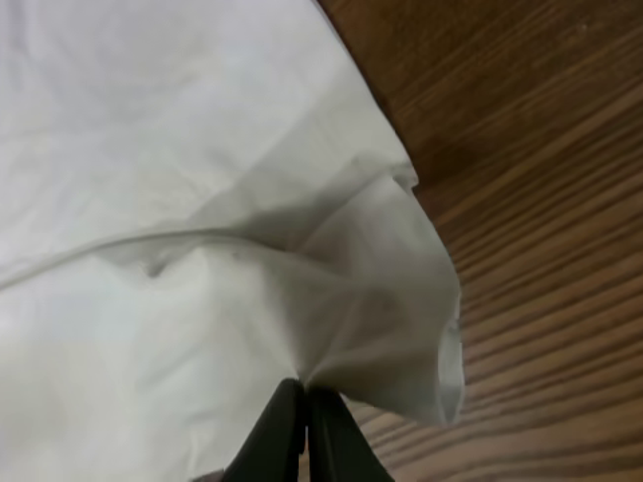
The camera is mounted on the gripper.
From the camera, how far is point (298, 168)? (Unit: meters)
0.197 m.

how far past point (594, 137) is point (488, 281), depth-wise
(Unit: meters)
0.030 m.

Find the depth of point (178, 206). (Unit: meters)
0.230 m.

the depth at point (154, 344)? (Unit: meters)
0.270 m.

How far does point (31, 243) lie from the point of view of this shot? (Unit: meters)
0.286 m.

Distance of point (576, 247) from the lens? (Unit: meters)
0.168 m.

